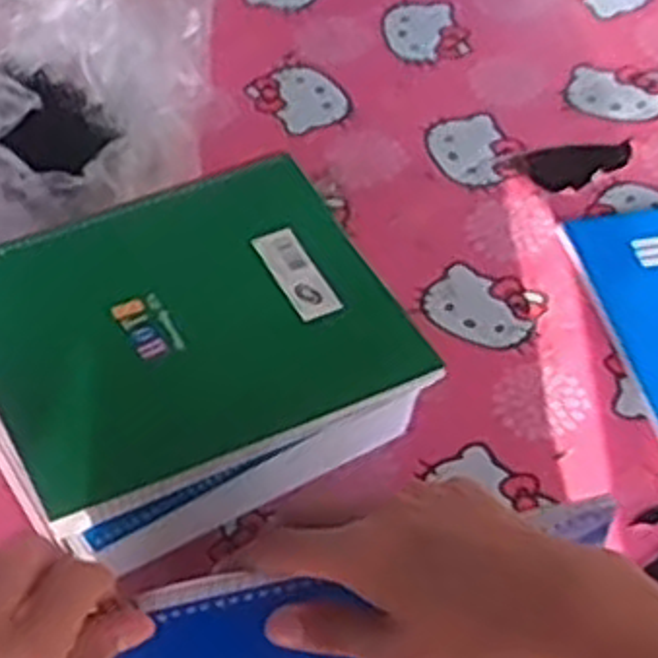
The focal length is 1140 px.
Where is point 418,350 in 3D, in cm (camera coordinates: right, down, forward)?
(5.3, 1.4, 70.1)

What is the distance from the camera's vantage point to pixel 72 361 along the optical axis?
67.2 centimetres

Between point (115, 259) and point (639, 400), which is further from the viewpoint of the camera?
point (639, 400)

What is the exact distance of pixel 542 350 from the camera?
871 mm

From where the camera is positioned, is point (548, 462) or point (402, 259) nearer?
point (548, 462)

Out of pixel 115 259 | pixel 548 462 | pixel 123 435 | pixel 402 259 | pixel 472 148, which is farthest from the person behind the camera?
pixel 472 148

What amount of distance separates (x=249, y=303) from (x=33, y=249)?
139mm

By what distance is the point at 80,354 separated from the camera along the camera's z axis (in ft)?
2.223

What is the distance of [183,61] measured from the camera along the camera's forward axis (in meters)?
0.936

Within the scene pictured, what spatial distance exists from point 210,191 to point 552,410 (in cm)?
28.8

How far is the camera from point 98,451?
25.05 inches

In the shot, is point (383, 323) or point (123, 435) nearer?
point (123, 435)

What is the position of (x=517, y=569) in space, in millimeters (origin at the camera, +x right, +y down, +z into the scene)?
(72, 93, 442)

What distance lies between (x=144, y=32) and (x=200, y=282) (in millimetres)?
285

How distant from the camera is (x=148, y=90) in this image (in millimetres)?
911

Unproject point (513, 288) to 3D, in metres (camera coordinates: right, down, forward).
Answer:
(0.138, -0.029, 0.904)

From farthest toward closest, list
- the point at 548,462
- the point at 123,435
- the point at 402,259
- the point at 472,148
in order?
the point at 472,148 → the point at 402,259 → the point at 548,462 → the point at 123,435

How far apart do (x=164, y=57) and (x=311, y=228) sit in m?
0.253

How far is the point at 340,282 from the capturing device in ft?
2.408

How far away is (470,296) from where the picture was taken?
894 millimetres

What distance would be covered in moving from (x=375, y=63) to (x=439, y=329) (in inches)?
11.83

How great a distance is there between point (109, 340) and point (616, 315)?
0.403 metres

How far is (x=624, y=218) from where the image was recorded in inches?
38.31
